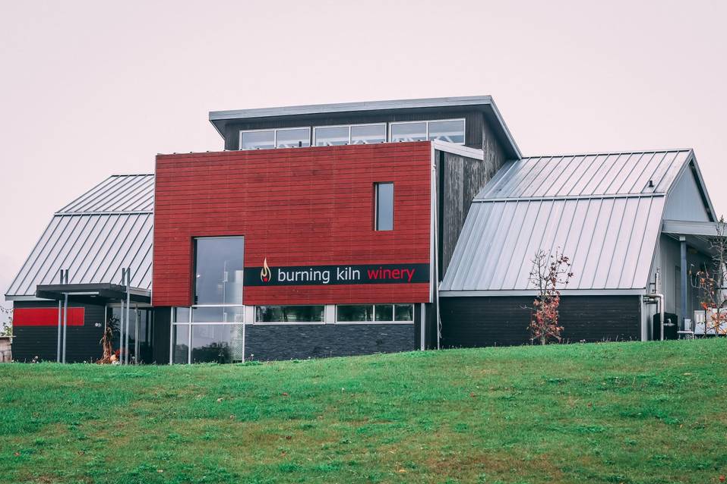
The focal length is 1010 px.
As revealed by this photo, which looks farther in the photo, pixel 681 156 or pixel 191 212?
pixel 681 156

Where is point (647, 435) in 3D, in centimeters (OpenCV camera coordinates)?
(478, 325, 1700)

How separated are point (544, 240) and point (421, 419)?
1882cm

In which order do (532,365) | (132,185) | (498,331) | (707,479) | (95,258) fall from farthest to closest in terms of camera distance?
(132,185), (95,258), (498,331), (532,365), (707,479)

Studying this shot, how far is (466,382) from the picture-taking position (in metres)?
21.8

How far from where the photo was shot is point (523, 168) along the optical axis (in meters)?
44.8

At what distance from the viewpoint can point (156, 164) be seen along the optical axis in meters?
36.6

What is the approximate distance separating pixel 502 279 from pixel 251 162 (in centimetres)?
968

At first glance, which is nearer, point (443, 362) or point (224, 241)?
point (443, 362)

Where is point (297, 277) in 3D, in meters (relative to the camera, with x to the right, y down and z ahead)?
(-2.27, 1.21, 34.72)

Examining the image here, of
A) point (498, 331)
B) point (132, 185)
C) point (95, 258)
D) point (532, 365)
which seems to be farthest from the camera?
point (132, 185)

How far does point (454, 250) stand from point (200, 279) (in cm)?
928

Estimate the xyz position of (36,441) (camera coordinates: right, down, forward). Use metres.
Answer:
(-5.76, 3.52, 17.80)

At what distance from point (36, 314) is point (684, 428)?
29.2m

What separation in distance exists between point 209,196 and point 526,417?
20.0 meters

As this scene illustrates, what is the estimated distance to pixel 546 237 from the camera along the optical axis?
119ft

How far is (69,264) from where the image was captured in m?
41.2

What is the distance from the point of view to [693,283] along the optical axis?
42.2 meters

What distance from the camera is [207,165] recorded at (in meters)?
36.0

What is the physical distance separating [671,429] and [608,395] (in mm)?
2523

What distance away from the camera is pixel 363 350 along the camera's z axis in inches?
1329

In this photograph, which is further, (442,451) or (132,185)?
(132,185)

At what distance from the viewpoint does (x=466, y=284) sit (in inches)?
1379
